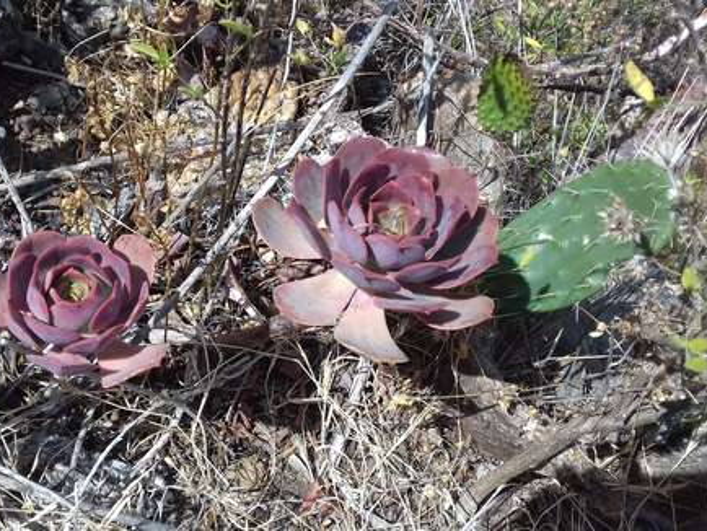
Find the depth of the purple succulent rosette at (380,245). Report lengths in centimetres. Roughly is fine.
98
What's the distance from my viewpoint to the fleshy pink leaf at (315,298) in centimetres? Roughly is fine.
103
So how far is the green cactus pad at (580,236) from the fleshy pink leaf at (315,298) in centimetres? Roughly is fine.
22
How far back from the lens is the green cactus pad at (580,236) in centimetres? Roughly is fine.
108
